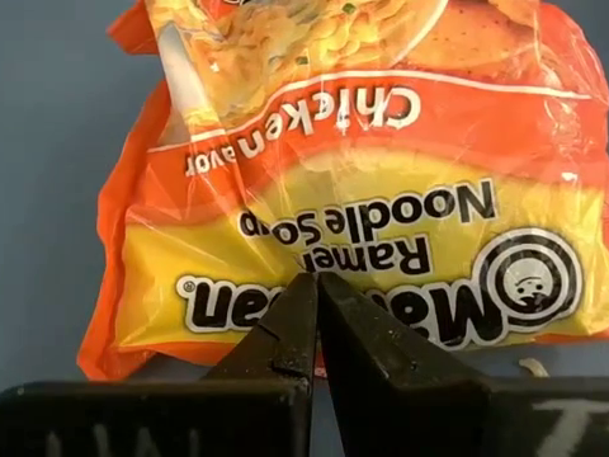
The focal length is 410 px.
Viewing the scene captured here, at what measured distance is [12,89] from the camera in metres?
0.142

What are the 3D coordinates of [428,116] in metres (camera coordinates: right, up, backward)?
(0.028, 0.025, -0.094)

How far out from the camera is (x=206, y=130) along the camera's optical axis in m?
0.099

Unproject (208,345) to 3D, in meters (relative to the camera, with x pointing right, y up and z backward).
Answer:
(-0.023, -0.028, -0.099)

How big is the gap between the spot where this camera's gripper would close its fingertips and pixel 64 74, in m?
0.126

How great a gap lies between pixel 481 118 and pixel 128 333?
3.79 inches

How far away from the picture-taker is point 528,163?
9.3 centimetres

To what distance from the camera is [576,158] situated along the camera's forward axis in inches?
3.71

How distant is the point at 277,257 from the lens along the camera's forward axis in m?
0.100

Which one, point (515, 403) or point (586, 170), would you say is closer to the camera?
point (515, 403)

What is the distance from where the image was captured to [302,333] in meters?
0.073

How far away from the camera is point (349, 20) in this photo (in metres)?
0.098

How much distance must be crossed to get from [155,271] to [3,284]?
0.045 meters

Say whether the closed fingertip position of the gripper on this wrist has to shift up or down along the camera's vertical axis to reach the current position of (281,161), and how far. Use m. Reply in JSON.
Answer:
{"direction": "up", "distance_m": 0.034}

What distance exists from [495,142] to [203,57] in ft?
0.238

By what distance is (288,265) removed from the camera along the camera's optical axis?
0.330 ft

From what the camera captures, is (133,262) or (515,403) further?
(133,262)

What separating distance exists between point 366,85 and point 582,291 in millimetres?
66

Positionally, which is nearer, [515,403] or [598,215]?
[515,403]

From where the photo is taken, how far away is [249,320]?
0.324 feet

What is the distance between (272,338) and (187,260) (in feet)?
0.129

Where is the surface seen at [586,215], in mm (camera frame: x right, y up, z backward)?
(62, 3, -93)

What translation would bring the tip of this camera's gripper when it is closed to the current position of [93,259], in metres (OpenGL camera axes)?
(-0.065, 0.010, -0.003)

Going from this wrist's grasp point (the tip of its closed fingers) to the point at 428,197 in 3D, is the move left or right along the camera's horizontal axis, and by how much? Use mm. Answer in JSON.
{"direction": "right", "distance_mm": 22}
